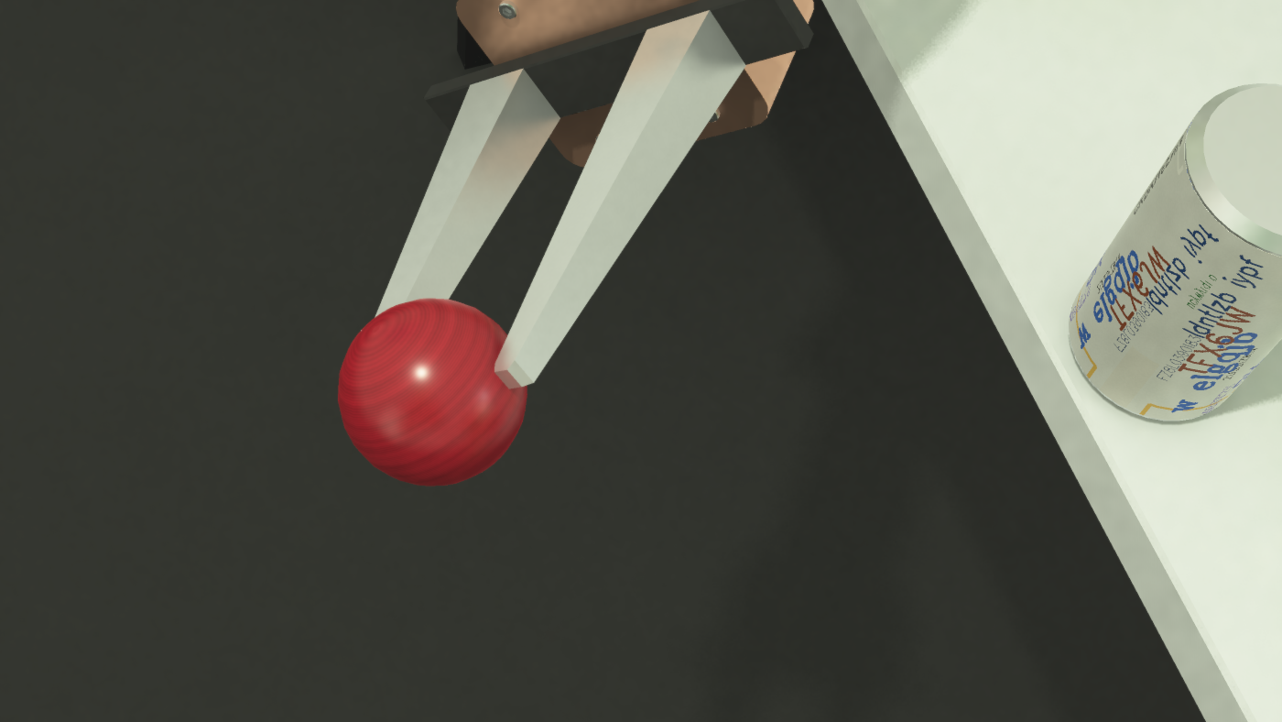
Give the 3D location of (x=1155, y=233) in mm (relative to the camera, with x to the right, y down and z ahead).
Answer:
(167, -42, 565)

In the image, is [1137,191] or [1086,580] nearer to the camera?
[1137,191]

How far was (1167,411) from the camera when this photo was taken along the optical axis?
622 mm

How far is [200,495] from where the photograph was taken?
4.004 ft

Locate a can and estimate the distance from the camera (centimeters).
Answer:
(1192,268), 55.4 centimeters

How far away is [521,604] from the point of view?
1208 millimetres

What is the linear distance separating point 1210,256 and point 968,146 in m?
0.155

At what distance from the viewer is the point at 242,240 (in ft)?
4.327

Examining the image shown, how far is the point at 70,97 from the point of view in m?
1.362

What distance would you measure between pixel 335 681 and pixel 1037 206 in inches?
26.48

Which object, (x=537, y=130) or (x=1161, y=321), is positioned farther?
(x=1161, y=321)

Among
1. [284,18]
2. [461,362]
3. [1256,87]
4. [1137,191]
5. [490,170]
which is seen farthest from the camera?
[284,18]

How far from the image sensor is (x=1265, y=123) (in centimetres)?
54.6

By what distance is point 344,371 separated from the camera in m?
0.360

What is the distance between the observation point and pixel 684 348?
131.6 centimetres

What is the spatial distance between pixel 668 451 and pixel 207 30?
1.693 feet

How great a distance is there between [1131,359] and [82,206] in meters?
0.935

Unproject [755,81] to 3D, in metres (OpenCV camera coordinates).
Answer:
(0.028, -0.068, 0.423)
